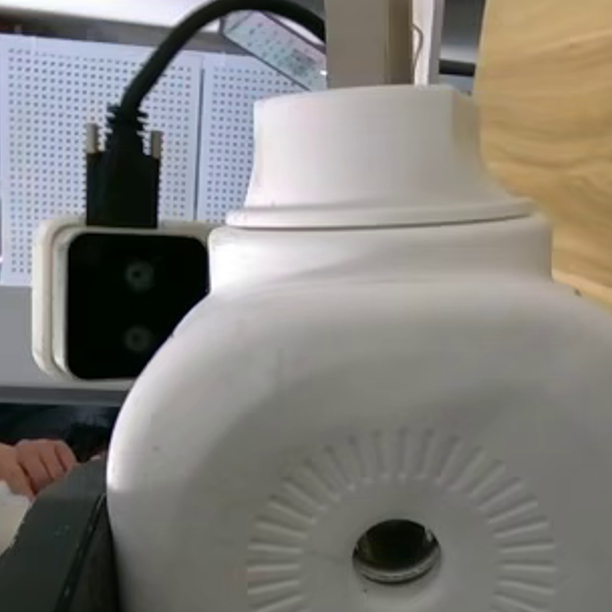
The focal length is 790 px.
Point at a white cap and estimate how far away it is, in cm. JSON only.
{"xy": [385, 154], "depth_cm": 7.4}
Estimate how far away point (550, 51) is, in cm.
55.0
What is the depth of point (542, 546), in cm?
7.5
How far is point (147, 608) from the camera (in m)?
0.076
